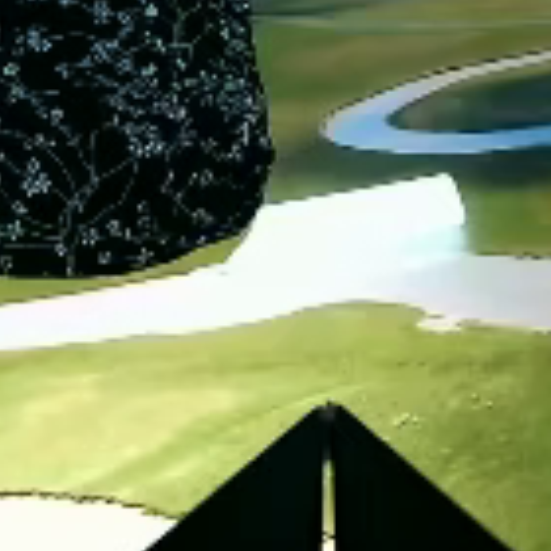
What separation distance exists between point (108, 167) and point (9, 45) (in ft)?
0.26

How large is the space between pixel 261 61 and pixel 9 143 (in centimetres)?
16.7

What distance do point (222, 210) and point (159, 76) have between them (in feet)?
0.26

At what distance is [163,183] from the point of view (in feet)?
1.63

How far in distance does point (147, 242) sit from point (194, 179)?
0.04m

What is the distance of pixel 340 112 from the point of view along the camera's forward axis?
578mm

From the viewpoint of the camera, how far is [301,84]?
1.904 ft

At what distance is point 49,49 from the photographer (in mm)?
496

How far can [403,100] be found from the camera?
590 millimetres

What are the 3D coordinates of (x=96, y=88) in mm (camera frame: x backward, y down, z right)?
(-497, -97, -93)

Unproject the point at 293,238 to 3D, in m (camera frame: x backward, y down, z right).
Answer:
(-0.535, -0.021, 0.010)

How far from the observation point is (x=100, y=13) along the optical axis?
51.0cm

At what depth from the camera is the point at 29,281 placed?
498 millimetres

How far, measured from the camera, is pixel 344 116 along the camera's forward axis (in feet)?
1.89

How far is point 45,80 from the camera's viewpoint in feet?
1.62

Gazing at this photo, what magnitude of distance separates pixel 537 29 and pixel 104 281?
33.8 cm

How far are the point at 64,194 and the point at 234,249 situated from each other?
0.10 meters

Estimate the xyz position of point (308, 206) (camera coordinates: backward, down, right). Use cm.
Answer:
(-54.9, -4.0, 1.9)
